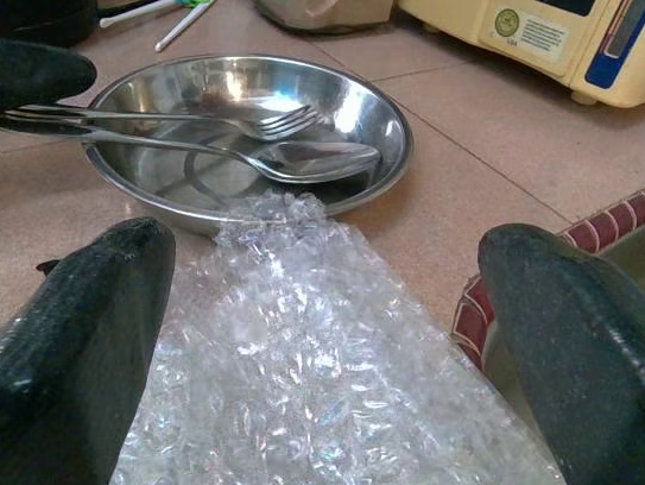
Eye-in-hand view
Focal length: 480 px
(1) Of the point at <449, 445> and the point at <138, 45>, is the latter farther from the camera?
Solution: yes
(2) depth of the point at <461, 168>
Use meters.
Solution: about 0.285 m
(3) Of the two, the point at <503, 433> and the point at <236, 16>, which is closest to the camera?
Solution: the point at <503, 433>
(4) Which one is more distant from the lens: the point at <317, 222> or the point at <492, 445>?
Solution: the point at <317, 222>
